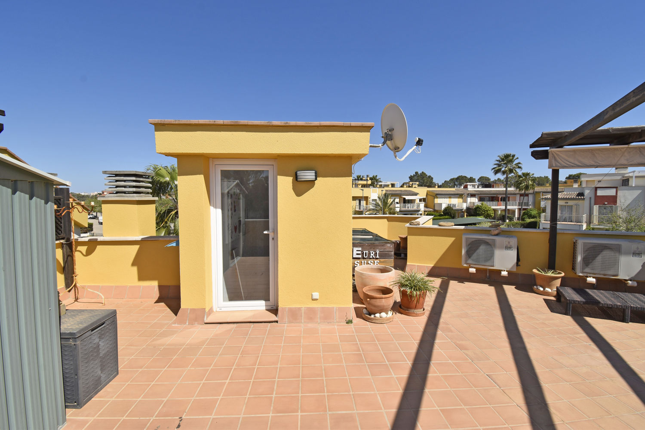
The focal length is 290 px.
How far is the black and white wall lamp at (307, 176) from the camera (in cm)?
392.4
